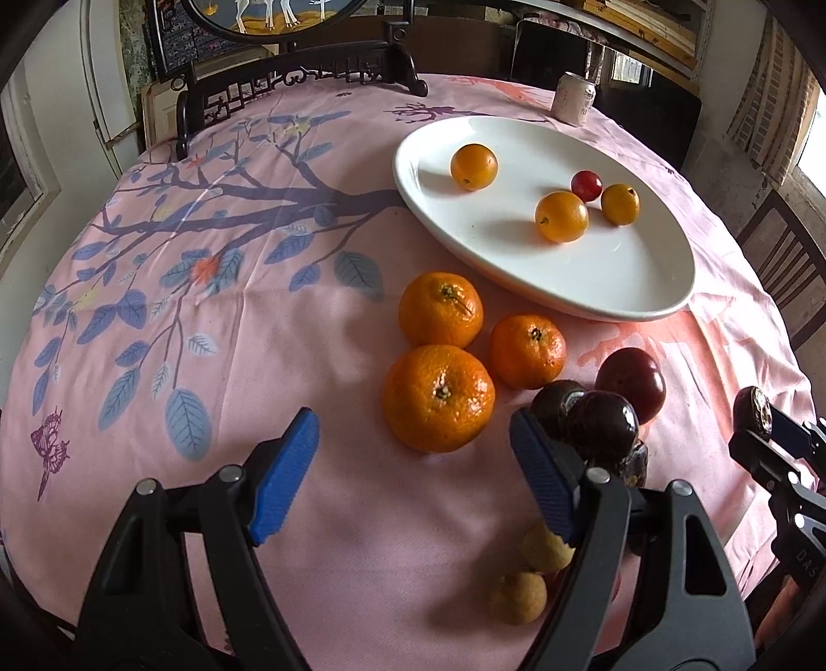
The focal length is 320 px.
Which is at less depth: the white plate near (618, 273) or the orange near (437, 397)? orange
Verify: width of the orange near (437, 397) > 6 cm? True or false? false
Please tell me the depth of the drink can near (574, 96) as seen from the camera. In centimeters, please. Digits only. 35.6
